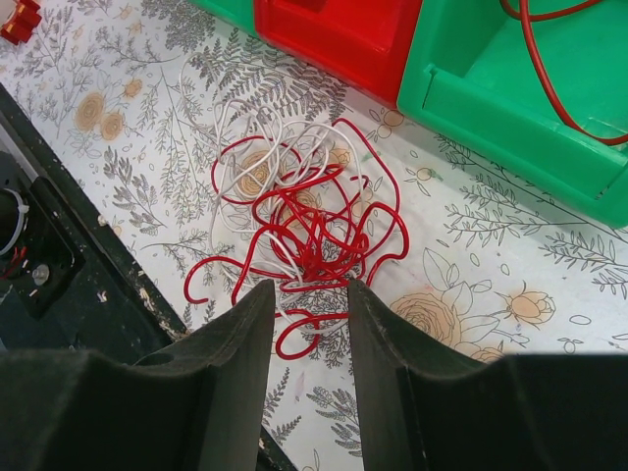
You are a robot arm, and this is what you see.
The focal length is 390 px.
| depth reading for the point at <329, 451> | 0.215 metres |
| far object the point at <375, 56> vs the point at <117, 210> | The point at <117, 210> |
| the point at <534, 116> range from camera | 0.166 metres |
